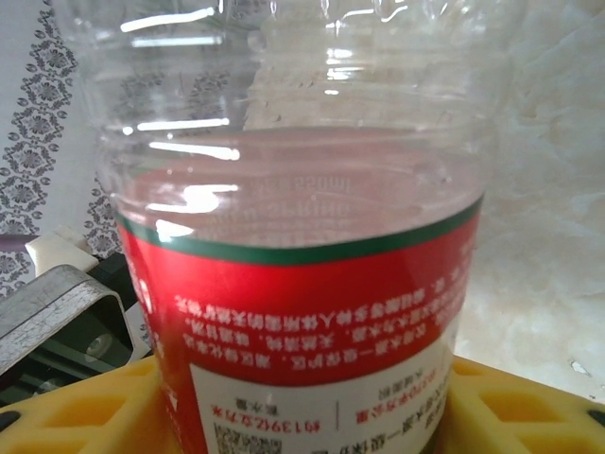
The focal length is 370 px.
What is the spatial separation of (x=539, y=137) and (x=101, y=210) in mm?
679

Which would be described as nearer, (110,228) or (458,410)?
(458,410)

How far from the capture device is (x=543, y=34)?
0.29 metres

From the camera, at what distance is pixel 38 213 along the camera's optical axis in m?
0.62

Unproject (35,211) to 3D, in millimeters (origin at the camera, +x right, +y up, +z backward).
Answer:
(-451, 33, -621)

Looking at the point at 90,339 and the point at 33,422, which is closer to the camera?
the point at 33,422

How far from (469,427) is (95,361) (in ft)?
0.41

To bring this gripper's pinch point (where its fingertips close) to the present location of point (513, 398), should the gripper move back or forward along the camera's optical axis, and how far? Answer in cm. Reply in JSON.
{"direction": "back", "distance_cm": 2.3}

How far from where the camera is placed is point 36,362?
112 mm

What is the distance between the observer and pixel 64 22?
1.957 ft

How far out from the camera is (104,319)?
0.13 meters

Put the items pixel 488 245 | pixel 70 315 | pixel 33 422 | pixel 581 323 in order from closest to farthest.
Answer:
pixel 33 422 → pixel 70 315 → pixel 581 323 → pixel 488 245

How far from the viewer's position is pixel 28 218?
0.62 meters

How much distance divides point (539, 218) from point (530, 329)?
79 millimetres

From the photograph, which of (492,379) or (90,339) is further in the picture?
(90,339)

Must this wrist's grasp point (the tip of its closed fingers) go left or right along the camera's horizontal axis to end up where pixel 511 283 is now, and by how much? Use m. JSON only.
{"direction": "right", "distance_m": 0.154}

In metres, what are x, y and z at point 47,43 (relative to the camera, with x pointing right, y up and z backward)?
(-0.434, 0.318, -0.626)

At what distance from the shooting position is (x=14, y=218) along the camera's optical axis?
60.6 cm

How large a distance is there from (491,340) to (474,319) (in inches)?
0.80

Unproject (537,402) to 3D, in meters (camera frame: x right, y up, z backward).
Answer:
(0.044, -0.032, -0.069)

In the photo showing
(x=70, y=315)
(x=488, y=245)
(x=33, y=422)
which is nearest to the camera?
(x=33, y=422)

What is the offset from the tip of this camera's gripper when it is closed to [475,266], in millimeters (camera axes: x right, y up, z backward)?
(139, 7, -206)

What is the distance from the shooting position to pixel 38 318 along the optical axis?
4.49 inches

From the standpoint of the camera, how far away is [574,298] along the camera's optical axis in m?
0.24

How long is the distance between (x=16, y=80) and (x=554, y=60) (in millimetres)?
746

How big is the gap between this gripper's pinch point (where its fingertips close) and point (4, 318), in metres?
0.09

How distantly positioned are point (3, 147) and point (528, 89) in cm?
73.1
